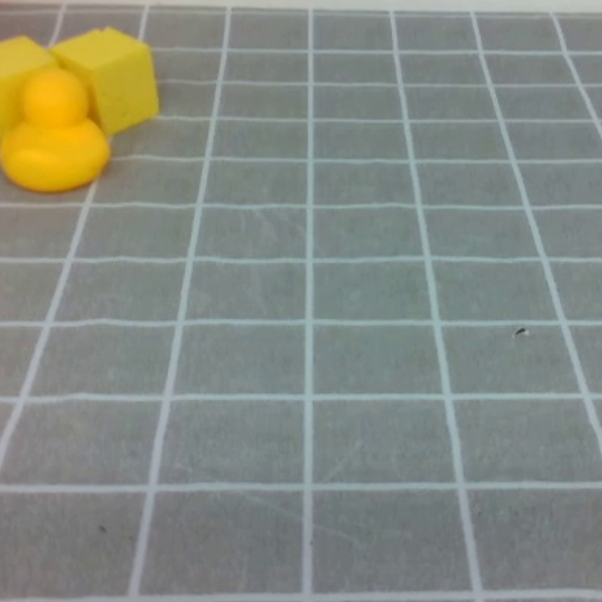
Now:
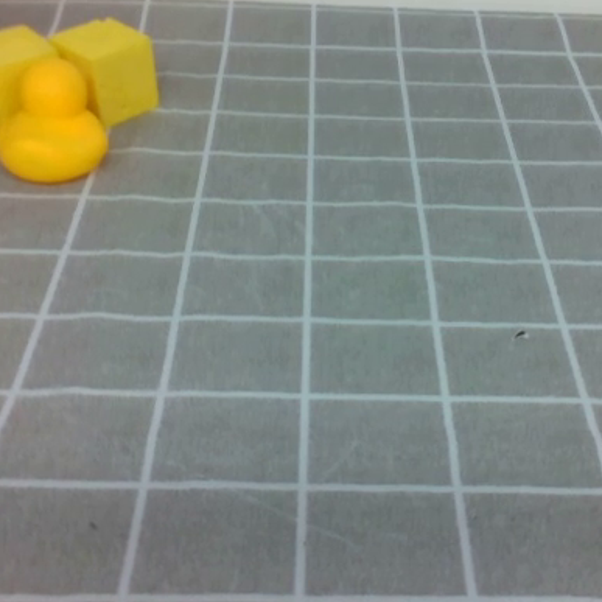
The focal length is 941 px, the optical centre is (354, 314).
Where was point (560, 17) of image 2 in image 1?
[556, 17]
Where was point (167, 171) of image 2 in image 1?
[168, 178]
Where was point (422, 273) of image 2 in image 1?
[422, 273]
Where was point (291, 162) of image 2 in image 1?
[291, 166]
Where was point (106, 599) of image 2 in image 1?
[117, 601]
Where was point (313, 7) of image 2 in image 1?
[310, 11]
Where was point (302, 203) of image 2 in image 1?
[303, 206]
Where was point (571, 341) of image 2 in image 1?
[571, 337]
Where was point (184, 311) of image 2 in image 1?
[188, 316]
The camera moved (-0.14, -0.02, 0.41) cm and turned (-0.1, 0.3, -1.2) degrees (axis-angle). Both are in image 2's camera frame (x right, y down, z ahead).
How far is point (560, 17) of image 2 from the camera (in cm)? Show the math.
In image 1: (556, 17)
Lens distortion: small
With the camera's turn undone = (556, 17) rotated by (0.1, -0.3, 1.2) degrees = (557, 20)
Parallax in x = 557 − 560 = -3 px, too small to triangulate
Depth by eye ≈ 58.1 cm
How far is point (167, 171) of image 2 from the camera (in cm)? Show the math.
In image 1: (168, 178)
Lens distortion: small
With the camera's turn undone = (168, 178) rotated by (0.1, -0.3, 1.2) degrees = (166, 172)
Parallax in x = 166 − 167 = -1 px, too small to triangulate
Depth by eye ≈ 42.4 cm
